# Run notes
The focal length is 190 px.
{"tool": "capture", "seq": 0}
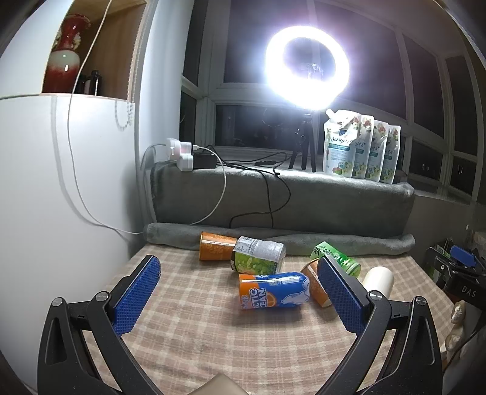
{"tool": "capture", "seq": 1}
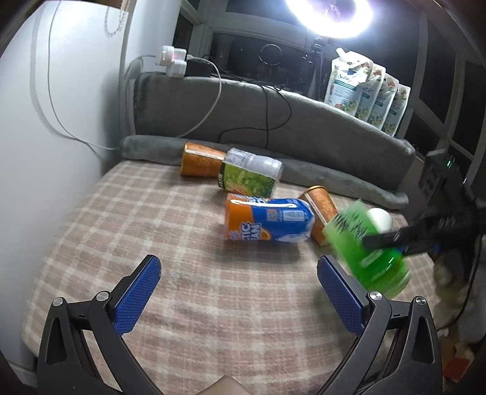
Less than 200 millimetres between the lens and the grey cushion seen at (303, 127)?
No
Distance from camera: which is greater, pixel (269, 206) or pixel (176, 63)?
pixel (176, 63)
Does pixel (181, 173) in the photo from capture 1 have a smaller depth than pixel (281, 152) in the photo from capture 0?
Yes
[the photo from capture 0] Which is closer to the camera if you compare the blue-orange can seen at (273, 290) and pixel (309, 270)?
blue-orange can seen at (273, 290)
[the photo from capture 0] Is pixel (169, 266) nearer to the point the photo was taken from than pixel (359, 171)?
Yes
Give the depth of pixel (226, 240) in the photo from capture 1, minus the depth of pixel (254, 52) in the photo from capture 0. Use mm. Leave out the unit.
-676
